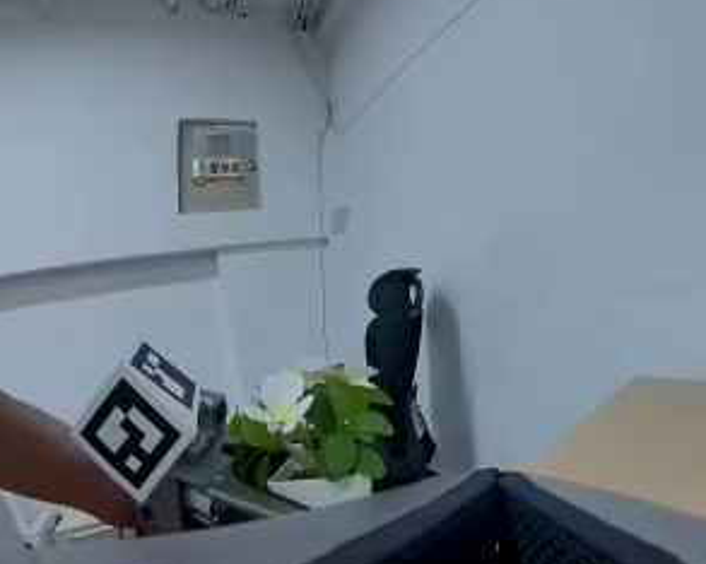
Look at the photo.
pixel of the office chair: column 396, row 331
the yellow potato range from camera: not visible
